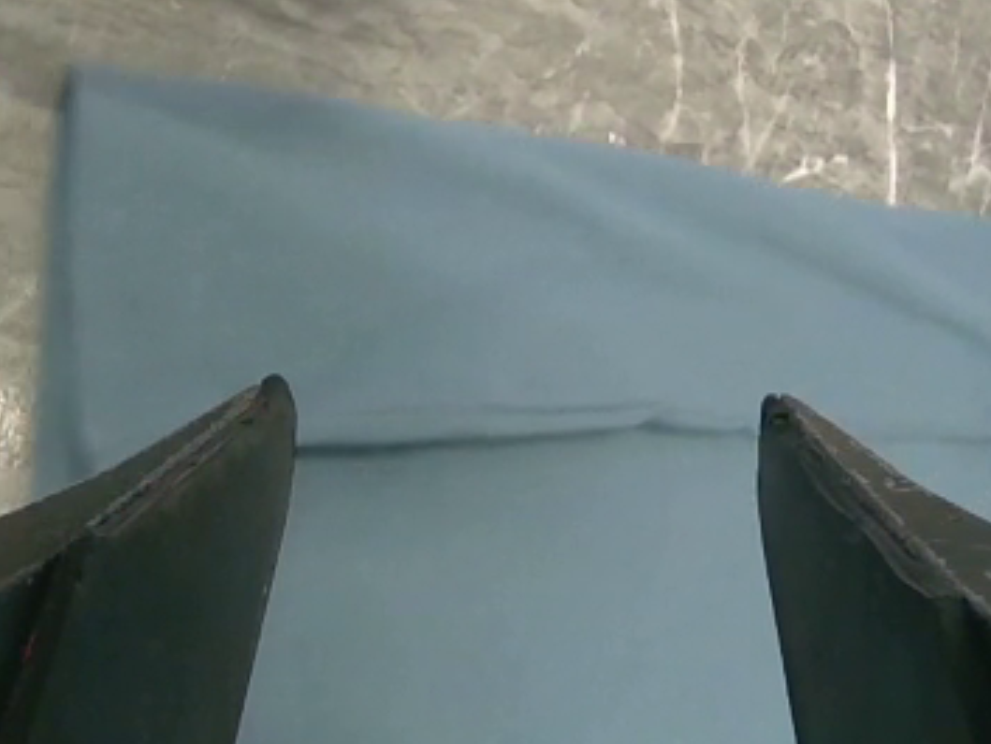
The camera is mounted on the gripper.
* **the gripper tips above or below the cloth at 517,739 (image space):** Above.
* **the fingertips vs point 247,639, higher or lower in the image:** Higher.
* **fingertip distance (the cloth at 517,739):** 22.2 centimetres.
